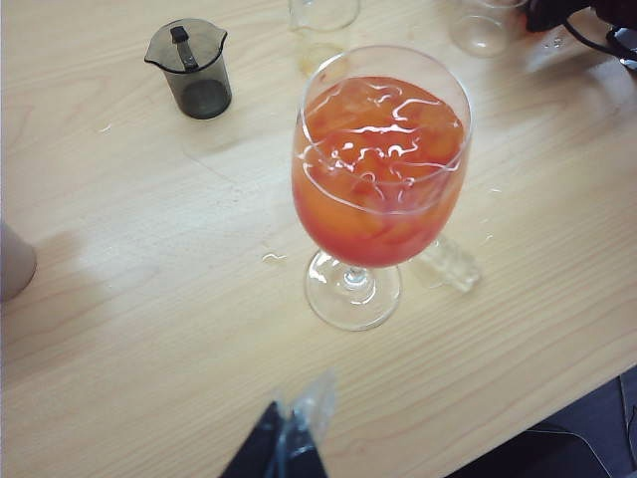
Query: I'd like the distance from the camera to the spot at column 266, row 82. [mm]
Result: 424 millimetres.
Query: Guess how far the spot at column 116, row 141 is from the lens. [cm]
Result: 39.5 centimetres.
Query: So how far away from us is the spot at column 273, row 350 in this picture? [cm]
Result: 32.4 centimetres.
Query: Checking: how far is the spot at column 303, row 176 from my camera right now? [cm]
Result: 17.8 centimetres.
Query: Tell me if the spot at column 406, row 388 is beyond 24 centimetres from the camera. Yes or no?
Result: Yes.
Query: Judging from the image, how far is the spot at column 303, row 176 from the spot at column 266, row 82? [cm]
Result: 27.8 centimetres.
